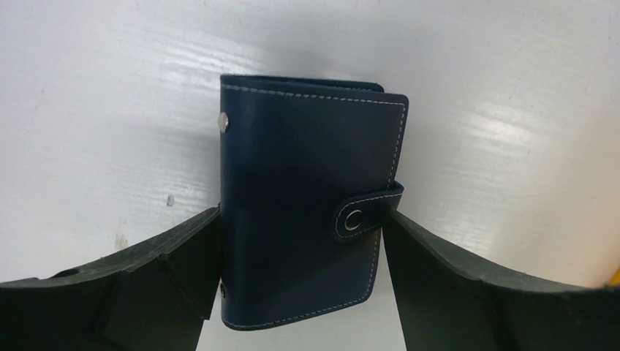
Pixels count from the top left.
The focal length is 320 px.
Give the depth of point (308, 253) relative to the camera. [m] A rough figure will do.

0.13 m

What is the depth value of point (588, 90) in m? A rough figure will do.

0.15 m

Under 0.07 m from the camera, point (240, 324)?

no

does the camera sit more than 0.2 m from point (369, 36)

no

